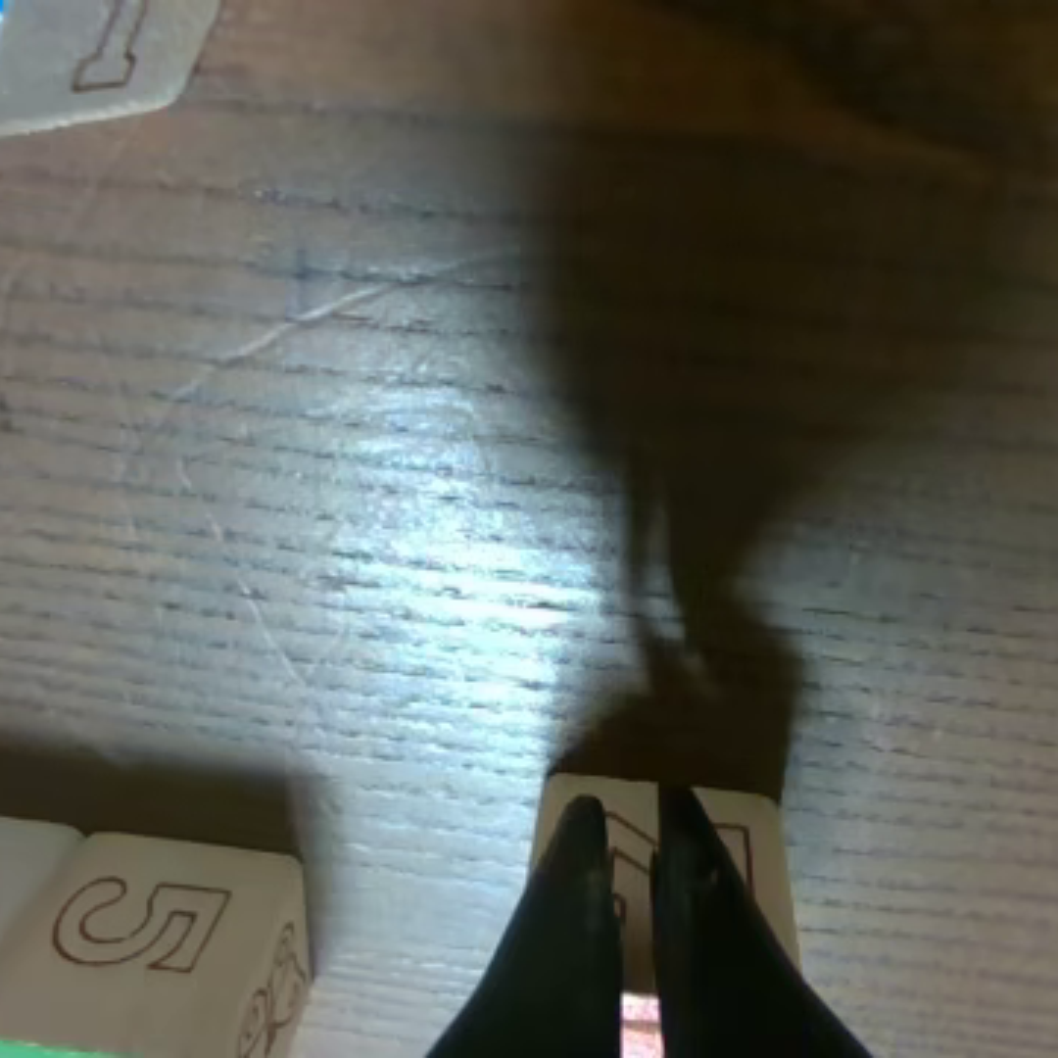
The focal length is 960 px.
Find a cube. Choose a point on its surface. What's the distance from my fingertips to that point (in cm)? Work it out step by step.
Where the fingertips would meet: at (602, 874), depth ≈ 9.5 cm
Cube: at (154, 968), depth ≈ 11.3 cm
Forward = object depth - fingertip depth = 11.3 - 9.5 = 1.8 cm
Right of the fingertips ≈ -5.3 cm
Down from the fingertips ≈ 1.8 cm
Distance = √(forward² + right² + down²) = √(1.8² + (-5.3)² + 1.8²) = 5.9 cm
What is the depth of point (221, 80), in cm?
8.5
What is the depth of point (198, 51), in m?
0.084
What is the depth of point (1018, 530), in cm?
10.0
